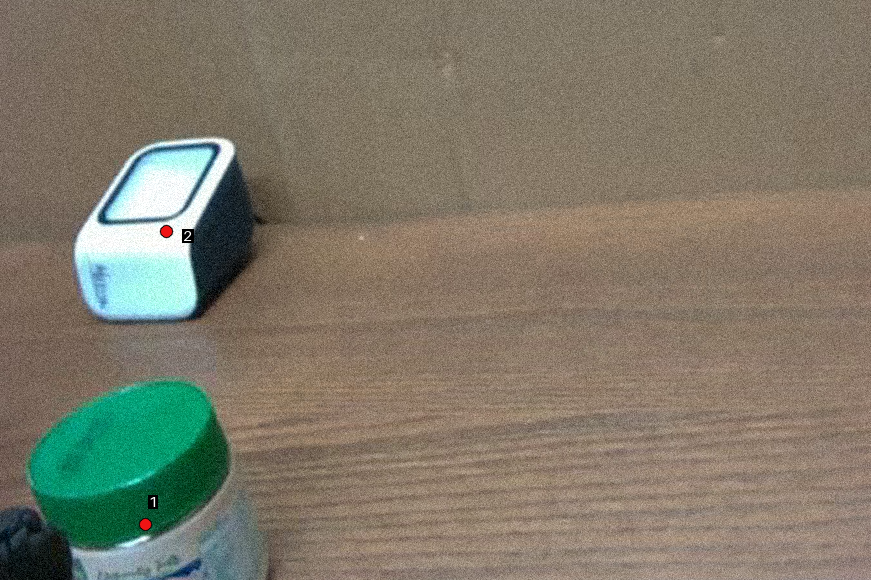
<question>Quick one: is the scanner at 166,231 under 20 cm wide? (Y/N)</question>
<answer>Y</answer>
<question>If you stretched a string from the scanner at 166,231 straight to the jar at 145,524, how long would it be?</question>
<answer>31 cm</answer>
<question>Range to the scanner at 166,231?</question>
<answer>55 cm</answer>
